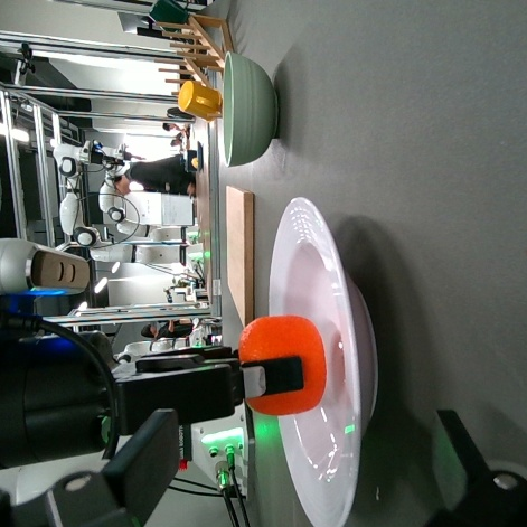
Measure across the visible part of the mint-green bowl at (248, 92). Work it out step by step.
True size: about 11.2 cm
Edges: (250, 60), (250, 161)
Size in pixels = 161 - 60 = 101 px
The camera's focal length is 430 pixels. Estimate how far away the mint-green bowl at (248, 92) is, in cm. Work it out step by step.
Depth = focal length * true size / size in pixels = 430 * 11.2 / 101 = 47.7 cm
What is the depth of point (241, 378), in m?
0.265
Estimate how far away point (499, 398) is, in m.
0.160
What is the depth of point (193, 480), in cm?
86.8
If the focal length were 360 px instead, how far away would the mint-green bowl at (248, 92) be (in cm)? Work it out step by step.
Depth = focal length * true size / size in pixels = 360 * 11.2 / 101 = 39.9 cm
